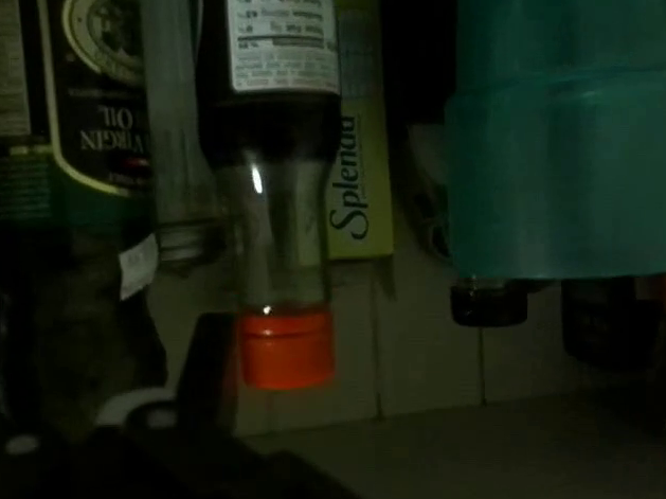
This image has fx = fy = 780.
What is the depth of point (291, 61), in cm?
23.3
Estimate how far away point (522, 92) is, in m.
0.268
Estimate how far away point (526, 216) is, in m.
0.269
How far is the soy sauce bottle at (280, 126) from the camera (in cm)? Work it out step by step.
True size ~ 4.4 cm
Endpoints: (200, 132), (340, 123)
Size in the image = sqrt((340 - 200)**2 + (132 - 123)**2) = 140 px
Distance = focal length * true size / size in the image = 780 * 4.4 / 140 = 24.5 cm
